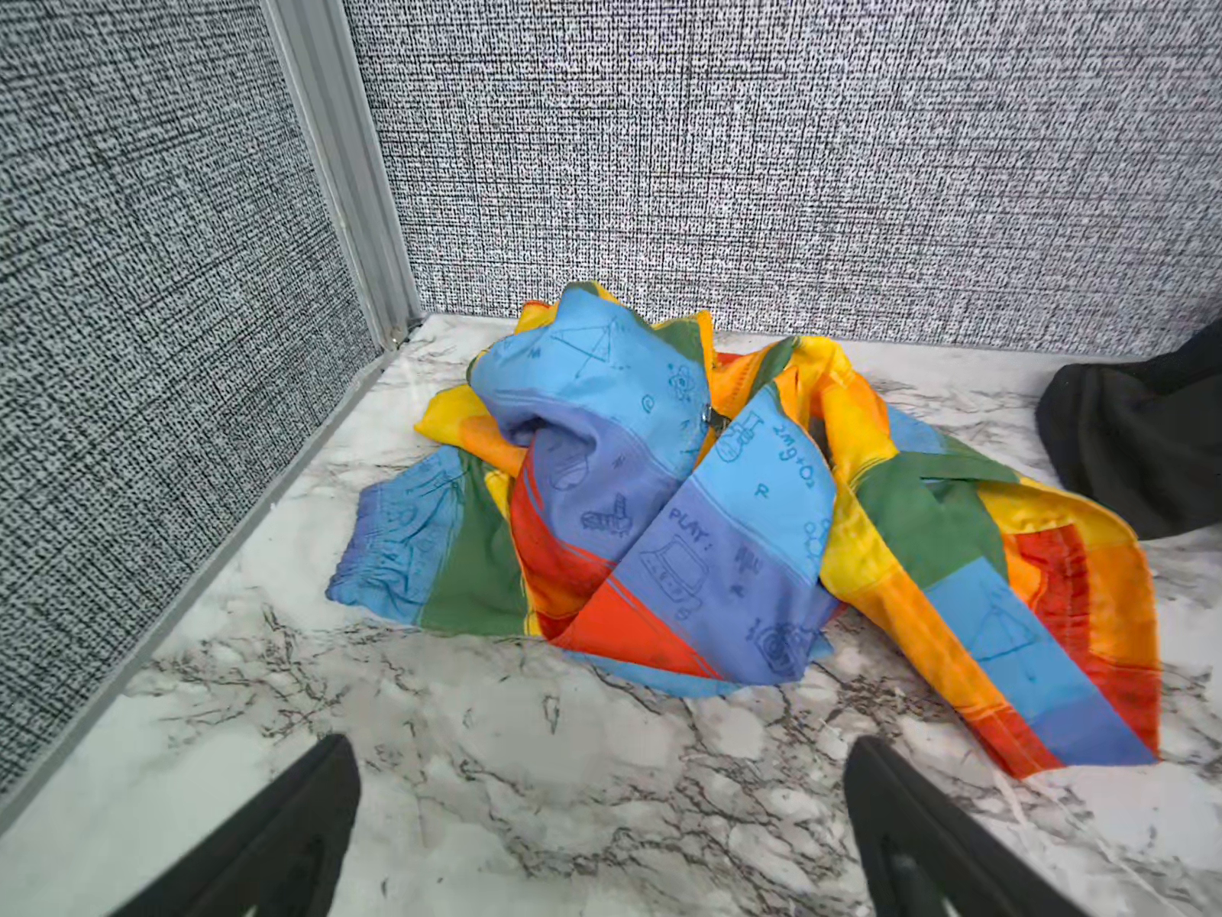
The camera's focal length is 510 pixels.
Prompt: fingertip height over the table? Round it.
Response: 0.13 metres

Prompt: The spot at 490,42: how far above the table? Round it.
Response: 0.19 metres

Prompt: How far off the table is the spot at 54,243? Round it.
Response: 0.14 metres

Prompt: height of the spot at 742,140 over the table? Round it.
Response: 0.13 metres

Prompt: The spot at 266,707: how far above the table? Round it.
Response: 0.00 metres

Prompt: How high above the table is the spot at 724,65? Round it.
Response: 0.17 metres

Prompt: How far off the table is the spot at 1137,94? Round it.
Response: 0.16 metres

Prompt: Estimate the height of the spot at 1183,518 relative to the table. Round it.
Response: 0.02 metres

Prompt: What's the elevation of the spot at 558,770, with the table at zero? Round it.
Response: 0.00 metres

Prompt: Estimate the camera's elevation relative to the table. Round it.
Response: 0.23 metres

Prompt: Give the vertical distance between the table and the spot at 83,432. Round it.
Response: 0.06 metres

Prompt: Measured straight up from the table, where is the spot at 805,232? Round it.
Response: 0.06 metres

